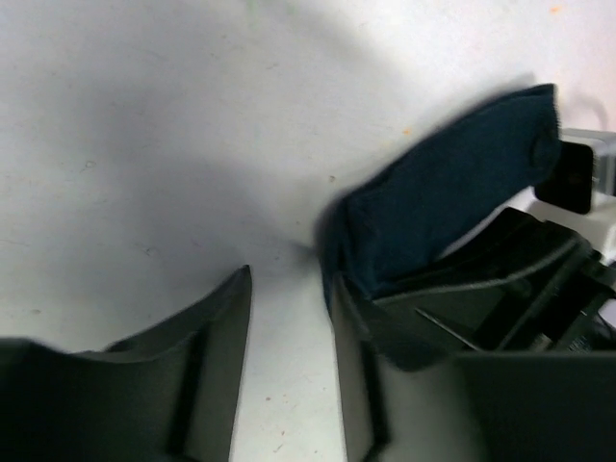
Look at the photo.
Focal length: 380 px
Which lies at the greater depth: the spot at pixel (277, 446) or the spot at pixel (252, 373)?
spot at pixel (277, 446)
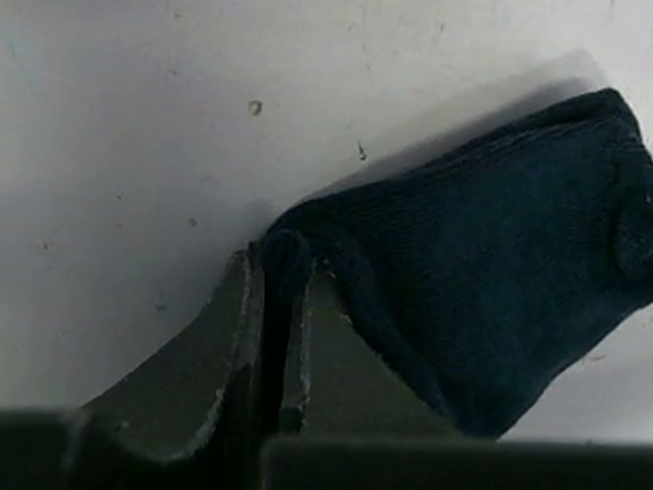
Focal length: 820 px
Which lies at the greater depth: the spot at pixel (51, 331) or the spot at pixel (574, 17)?
spot at pixel (574, 17)
